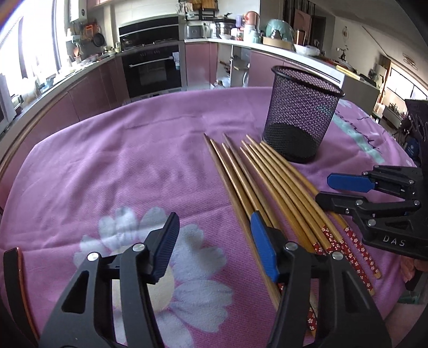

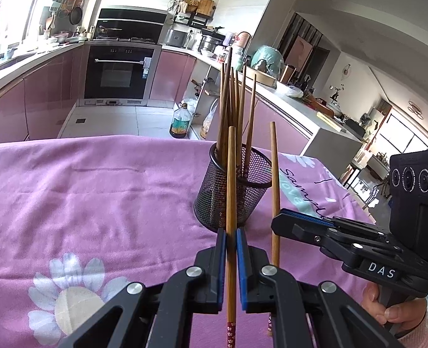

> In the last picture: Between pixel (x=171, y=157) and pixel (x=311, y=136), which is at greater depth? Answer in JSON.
{"result": "pixel (x=311, y=136)"}
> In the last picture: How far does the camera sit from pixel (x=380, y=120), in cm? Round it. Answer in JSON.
{"result_cm": 423}
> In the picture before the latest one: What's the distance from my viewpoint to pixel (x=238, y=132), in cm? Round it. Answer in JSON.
{"result_cm": 21}
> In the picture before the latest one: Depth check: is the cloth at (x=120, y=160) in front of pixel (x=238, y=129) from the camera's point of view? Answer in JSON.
{"result": true}
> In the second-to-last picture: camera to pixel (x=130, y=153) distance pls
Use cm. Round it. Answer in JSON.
{"result_cm": 18}
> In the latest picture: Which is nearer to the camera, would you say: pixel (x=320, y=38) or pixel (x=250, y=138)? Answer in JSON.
{"result": "pixel (x=250, y=138)"}
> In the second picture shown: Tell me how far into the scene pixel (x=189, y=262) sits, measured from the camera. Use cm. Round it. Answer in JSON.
{"result_cm": 20}
